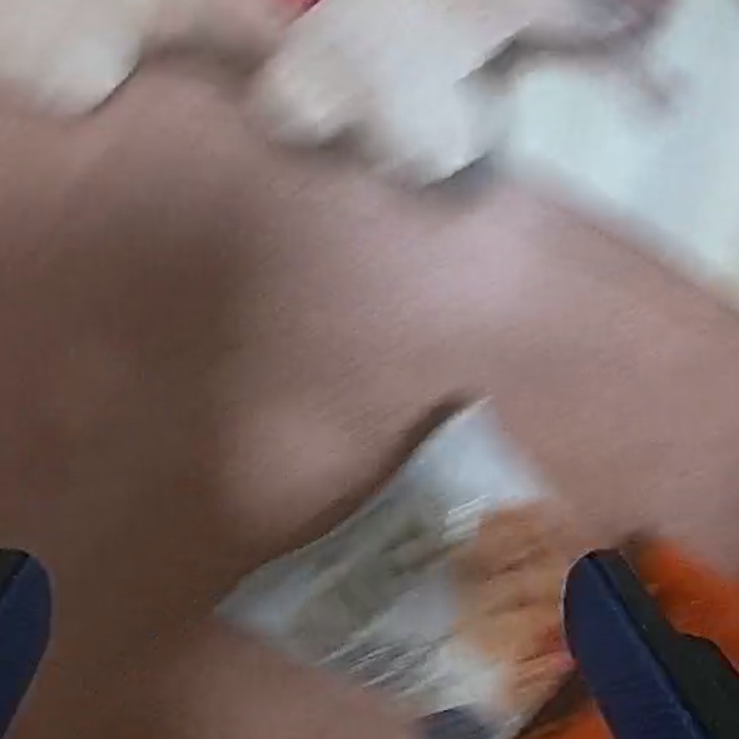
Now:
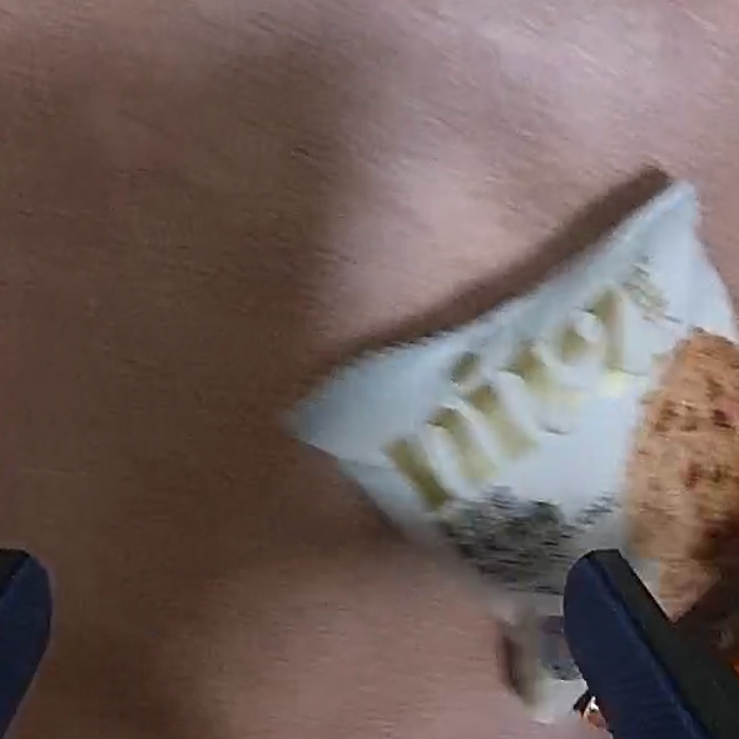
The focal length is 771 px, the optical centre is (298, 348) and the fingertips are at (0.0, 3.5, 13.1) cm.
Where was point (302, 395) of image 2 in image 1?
[223, 594]
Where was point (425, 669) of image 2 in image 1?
out of view
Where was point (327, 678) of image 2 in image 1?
out of view
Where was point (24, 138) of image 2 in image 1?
[1, 420]
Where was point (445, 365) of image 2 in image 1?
[319, 557]
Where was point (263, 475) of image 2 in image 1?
[201, 641]
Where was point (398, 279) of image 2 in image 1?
[277, 504]
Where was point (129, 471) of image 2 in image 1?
[101, 642]
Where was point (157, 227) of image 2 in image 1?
[101, 477]
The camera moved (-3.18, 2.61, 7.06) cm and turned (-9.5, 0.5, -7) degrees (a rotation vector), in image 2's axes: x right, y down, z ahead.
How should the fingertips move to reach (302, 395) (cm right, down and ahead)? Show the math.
Same point in image 1: (223, 594)
Lens distortion: small
Corrected for the turn = (223, 594) rotated by (9.5, -0.5, 7) degrees = (198, 449)
Disparity in x = 198 - 302 = -104 px
Pixels from centre = 198 - 298 = -100 px
Depth = (focal length · move right - pixels from centre · move ahead) / disparity = (771 · (-3.18) - (-100) · 7.06) / (-104) = (-2451.78 - (-706)) / (-104) = -1745.78 / (-104) = 16.8 cm
Right of the camera = (x - centre x) · depth / focal length = (302 - 298) · 16.8 / 771 = 0.1 cm
Down from the camera = (y - centre y) · depth / focal length = (395 - 348) · 16.8 / 771 = 1.0 cm
Offset = (right, down, depth) - fingertips = (0.1, 1.0, 16.8) - (0.0, 3.5, 13.1) = (0.1, -2.5, 3.7) cm
Would the fingertips close on that exact spot? no
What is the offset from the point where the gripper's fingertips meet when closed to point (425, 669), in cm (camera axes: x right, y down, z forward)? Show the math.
Same point in image 1: out of view, so can't triangulate
Depth by eye ≈ 17.5 cm
Right of the camera ≈ 3.1 cm
Down from the camera ≈ 7.8 cm
Offset = (right, down, depth) - fingertips = (3.1, 7.8, 17.5) - (0.0, 3.5, 13.1) = (3.1, 4.3, 4.4) cm
Would the fingertips close on that exact spot? no
